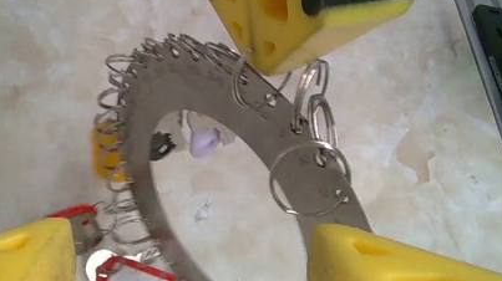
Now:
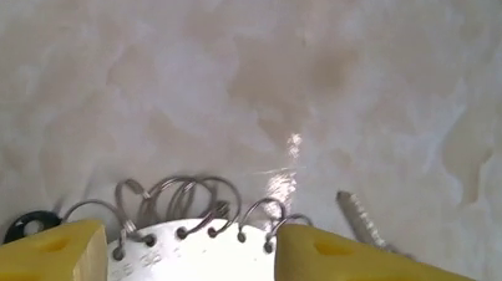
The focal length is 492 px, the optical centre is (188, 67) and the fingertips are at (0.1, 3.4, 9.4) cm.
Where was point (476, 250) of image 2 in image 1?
[435, 209]
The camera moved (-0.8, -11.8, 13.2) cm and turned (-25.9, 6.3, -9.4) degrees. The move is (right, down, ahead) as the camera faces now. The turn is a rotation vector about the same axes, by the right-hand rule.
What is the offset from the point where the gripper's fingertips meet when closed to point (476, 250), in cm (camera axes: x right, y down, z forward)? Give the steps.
In image 1: (435, 209)
Lens distortion: small
Corrected for the turn = (435, 209) rotated by (25.9, -6.3, 9.4) degrees = (356, 13)
Shift in y = 13 - 250 = -237 px
Pixels from centre = 13 - 67 = -54 px
Depth = (focal length * move down - pixels from centre * move ahead) / shift = (492 * (-11.8) - (-54) * 13.2) / (-237) = (-5805.6 - (-712.8)) / (-237) = -5092.8 / (-237) = 21.5 cm
Right of the camera: about 12.8 cm
Down from the camera: about 8.1 cm
From the fingertips = (right, down, depth) - fingertips = (12.8, 8.1, 21.5) - (0.1, 3.4, 9.4) = (12.7, 4.7, 12.1) cm
Between the fingers? no
